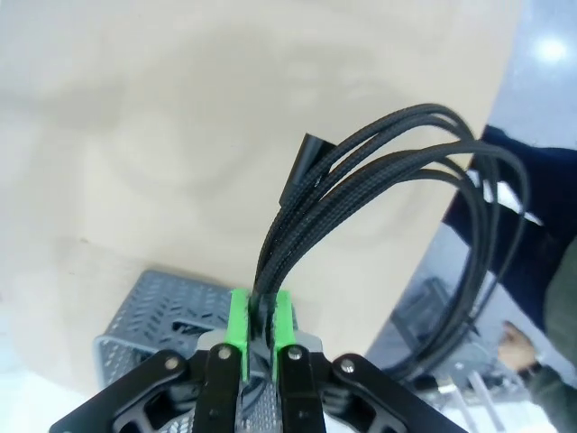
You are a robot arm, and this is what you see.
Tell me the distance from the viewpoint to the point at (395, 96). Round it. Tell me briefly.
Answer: In camera coordinates, the point at (395, 96) has a depth of 30 cm.
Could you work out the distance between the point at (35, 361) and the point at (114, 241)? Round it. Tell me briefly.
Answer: From the point at (35, 361) to the point at (114, 241) it is 37 cm.
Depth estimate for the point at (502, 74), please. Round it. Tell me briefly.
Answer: Measured from the camera, the point at (502, 74) is 28 cm away.
